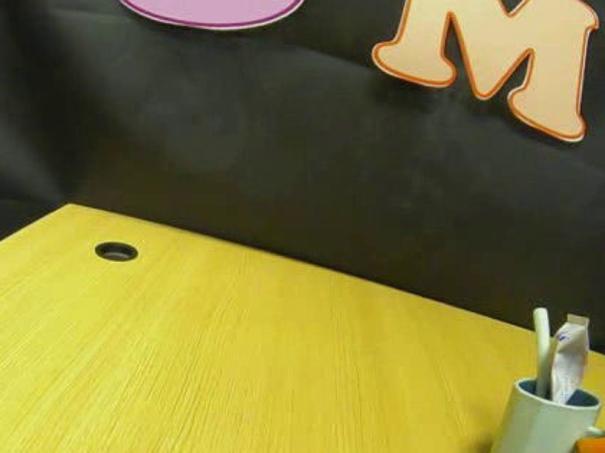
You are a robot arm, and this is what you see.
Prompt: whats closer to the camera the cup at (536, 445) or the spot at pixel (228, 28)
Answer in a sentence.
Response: The cup at (536, 445) is the nearer one.

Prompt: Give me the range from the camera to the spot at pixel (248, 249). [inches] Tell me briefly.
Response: Depth: 26.0 inches.

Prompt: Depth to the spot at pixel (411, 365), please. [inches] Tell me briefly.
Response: Depth: 19.0 inches.

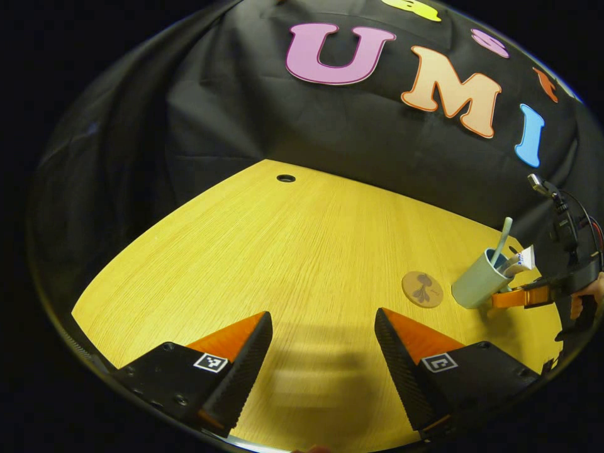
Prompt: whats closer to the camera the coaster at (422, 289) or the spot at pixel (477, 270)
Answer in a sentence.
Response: The spot at pixel (477, 270) is the nearer one.

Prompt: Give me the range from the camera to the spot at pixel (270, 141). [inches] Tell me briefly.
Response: Depth: 23.0 inches.

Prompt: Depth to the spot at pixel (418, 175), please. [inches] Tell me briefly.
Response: Depth: 20.8 inches.

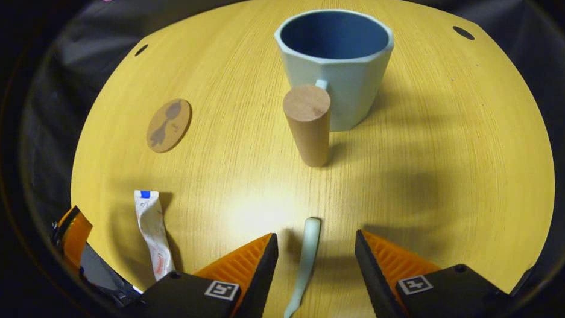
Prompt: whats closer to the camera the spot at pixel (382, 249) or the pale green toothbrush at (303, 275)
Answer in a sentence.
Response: The spot at pixel (382, 249) is the nearer one.

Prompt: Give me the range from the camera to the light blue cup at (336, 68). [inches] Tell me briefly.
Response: Depth: 3.7 inches.

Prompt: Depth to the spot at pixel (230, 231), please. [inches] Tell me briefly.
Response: Depth: 6.9 inches.

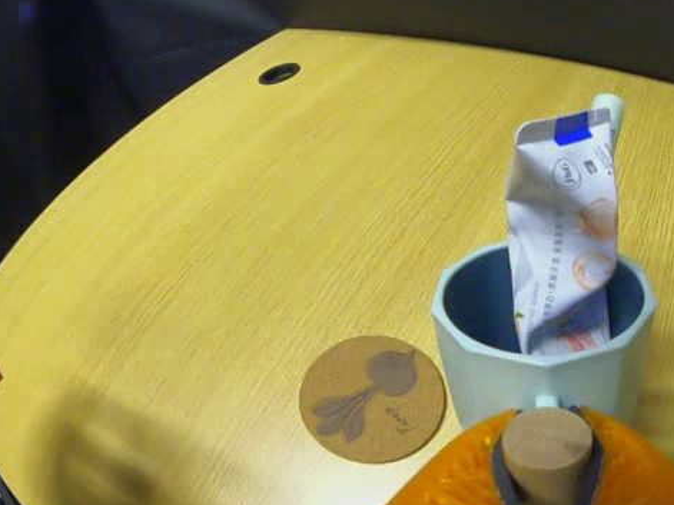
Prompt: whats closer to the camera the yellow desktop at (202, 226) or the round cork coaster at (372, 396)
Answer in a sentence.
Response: The round cork coaster is the nearer one.

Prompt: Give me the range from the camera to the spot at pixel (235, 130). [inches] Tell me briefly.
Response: Depth: 18.2 inches.

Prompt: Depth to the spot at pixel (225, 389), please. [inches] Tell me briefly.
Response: Depth: 10.3 inches.

